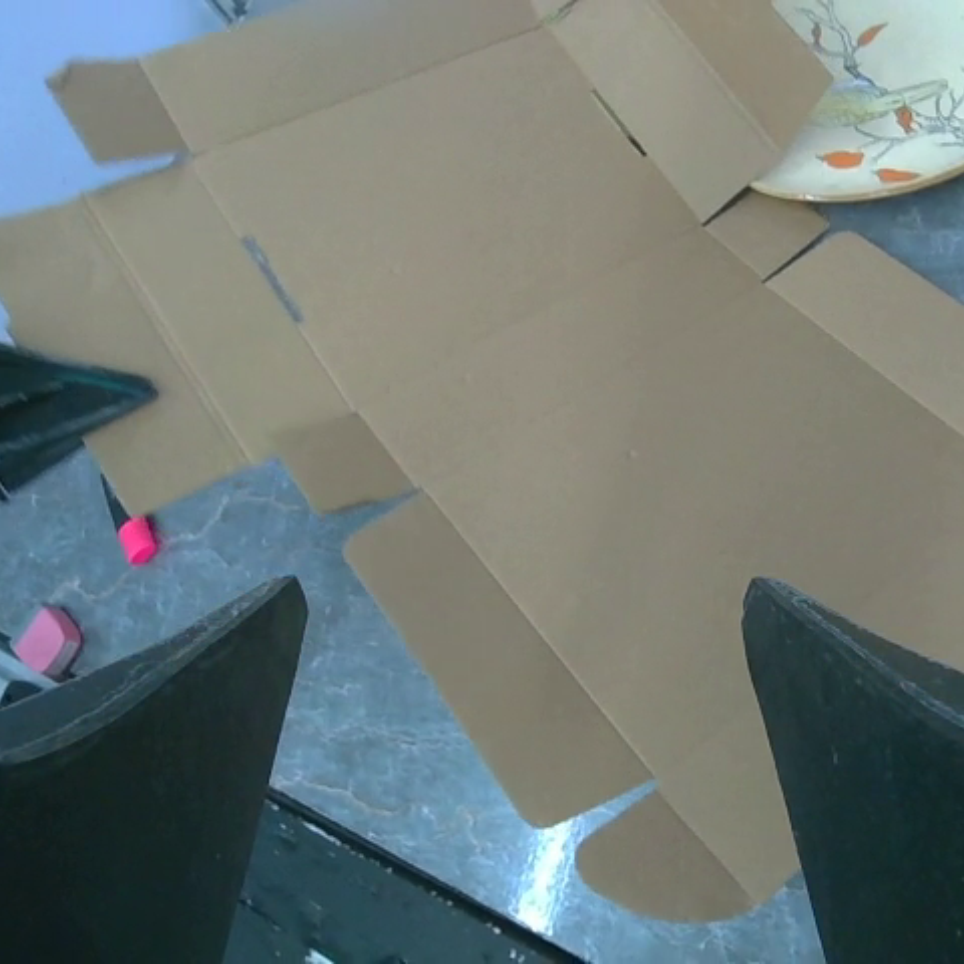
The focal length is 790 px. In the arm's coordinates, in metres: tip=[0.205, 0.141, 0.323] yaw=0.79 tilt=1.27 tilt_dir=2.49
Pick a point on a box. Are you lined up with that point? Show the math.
Box: at (450, 256)
Going straight down, the gripper lands at: (755, 722)
Gap right in the image ≈ -0.128 m
Gap up in the image ≈ 0.257 m
Image right, in the arm's axes = (cos(yaw), sin(yaw)) = (cos(0.79), sin(0.79)) = (0.704, 0.710)
Image up, in the arm's axes = (-sin(yaw), cos(yaw)) = (-0.710, 0.704)
Move = gap right × image right + gap up × image up = -0.128 × (0.704, 0.710) + 0.257 × (-0.710, 0.704) = (-0.273, 0.090) m
Goal = tip + move = (0.205, 0.141) + (-0.273, 0.090) = (-0.068, 0.231) m
Distance to move = √((-0.273)² + 0.090²) = 0.287 m
Lined up (within 0.02 m)? 0.287 ≥ 0.02, so no
